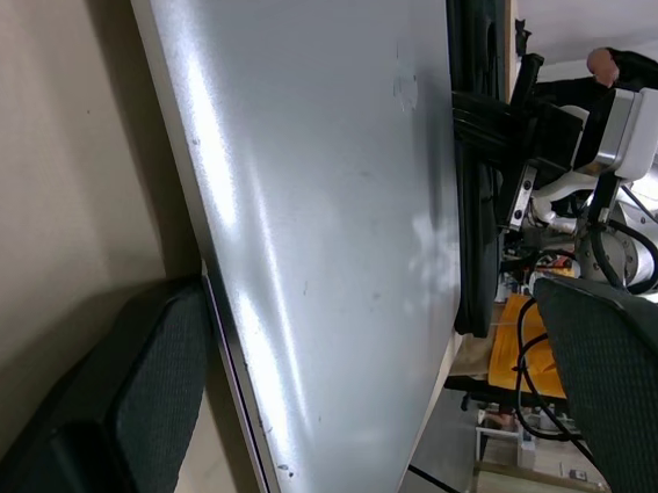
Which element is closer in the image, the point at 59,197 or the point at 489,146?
the point at 59,197

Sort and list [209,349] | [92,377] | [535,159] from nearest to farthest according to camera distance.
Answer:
[92,377] → [209,349] → [535,159]

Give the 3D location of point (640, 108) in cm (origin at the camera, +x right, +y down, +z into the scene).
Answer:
(15.2, -6.7, 21.8)

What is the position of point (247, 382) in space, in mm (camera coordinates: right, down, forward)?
(-16, 27, 90)

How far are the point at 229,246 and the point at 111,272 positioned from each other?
21mm

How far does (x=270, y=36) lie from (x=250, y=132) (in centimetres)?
2.0

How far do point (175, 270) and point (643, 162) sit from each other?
232mm

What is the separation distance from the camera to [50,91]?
7.0 centimetres

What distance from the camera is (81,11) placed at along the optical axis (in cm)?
7.3

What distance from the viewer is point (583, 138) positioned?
0.832 ft

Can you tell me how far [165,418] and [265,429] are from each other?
2.7 cm

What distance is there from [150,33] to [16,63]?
0.063 feet

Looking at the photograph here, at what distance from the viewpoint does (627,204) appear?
12.56 inches

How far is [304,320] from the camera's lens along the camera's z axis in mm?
103

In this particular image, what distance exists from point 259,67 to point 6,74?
0.130ft

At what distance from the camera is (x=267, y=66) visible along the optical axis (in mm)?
86

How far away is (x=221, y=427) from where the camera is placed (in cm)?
10.1

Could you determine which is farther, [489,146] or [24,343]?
[489,146]

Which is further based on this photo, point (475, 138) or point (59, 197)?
point (475, 138)

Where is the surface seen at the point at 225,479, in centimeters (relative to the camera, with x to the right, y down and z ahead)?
(-2.3, 5.3, 10.4)

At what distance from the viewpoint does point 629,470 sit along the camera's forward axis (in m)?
0.068

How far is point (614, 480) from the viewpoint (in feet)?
0.235

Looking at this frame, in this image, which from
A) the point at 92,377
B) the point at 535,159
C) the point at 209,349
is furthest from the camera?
the point at 535,159
